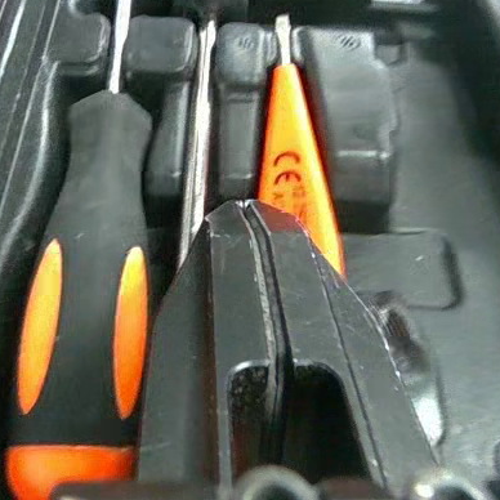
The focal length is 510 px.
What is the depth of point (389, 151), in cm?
11.0
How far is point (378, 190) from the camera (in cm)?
10.9
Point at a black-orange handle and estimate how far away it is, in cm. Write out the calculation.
Pixel: (85, 315)
Edge pixels: (32, 280), (148, 293)
Size in pixels = √((148 - 32)² + (293 - 280)²) = 117 px
Physical size ≈ 2.1 cm
Distance from the camera = focal length × physical size / size in pixels = 510 × 2.1 / 117 = 9.2 cm
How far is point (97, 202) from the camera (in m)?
0.10
